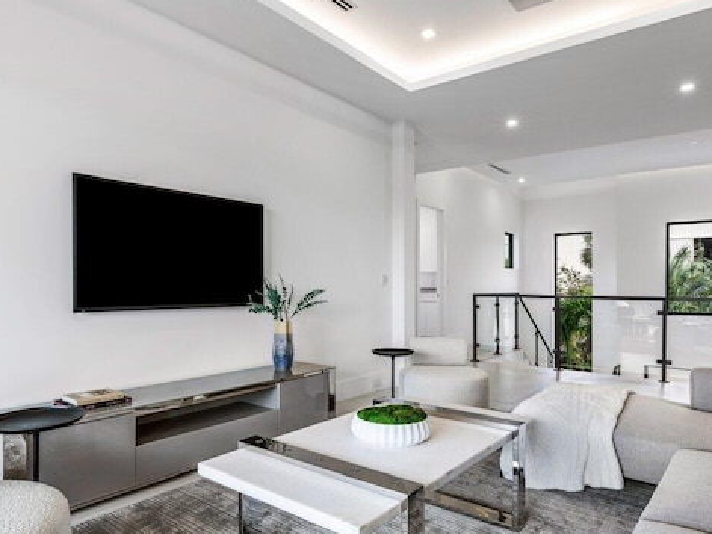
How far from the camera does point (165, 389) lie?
3.00 m

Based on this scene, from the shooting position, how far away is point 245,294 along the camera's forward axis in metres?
3.80

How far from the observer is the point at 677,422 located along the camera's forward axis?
261 centimetres

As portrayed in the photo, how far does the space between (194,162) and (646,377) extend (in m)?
5.47

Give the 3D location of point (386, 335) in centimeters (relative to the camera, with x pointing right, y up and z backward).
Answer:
(32, -72, -524)

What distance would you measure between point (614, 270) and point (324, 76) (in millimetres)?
7443

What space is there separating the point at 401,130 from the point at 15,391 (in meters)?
4.07

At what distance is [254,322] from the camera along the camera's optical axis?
3910mm

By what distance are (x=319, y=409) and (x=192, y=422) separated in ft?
3.12

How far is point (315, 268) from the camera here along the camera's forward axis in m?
4.45

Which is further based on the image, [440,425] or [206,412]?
[206,412]

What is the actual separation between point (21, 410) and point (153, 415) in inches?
25.0

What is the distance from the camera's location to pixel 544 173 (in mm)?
8735

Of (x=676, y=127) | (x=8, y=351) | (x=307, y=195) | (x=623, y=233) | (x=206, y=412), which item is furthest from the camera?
(x=623, y=233)

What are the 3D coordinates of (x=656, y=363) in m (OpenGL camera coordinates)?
(3.52, -1.14, -5.77)

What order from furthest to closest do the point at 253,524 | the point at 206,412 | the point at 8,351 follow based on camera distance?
the point at 206,412 → the point at 8,351 → the point at 253,524

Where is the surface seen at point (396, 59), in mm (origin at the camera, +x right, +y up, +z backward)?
(353, 1779, -4373)

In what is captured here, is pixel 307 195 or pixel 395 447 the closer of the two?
pixel 395 447

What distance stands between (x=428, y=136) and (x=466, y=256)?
3.26 meters

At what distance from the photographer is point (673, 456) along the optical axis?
2306 mm

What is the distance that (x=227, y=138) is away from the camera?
375 centimetres

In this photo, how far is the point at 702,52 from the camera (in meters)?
3.64

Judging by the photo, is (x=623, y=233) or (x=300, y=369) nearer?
(x=300, y=369)
